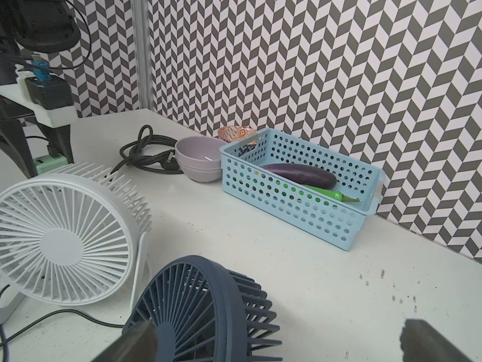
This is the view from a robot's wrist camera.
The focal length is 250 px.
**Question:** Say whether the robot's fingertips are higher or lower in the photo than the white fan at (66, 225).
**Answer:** lower

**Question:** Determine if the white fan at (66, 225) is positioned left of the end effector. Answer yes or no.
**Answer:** yes

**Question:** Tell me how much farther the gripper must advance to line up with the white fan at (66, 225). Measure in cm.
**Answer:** 13.5

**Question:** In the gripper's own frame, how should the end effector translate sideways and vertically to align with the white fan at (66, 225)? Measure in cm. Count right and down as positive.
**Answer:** [-18.9, 5.6]

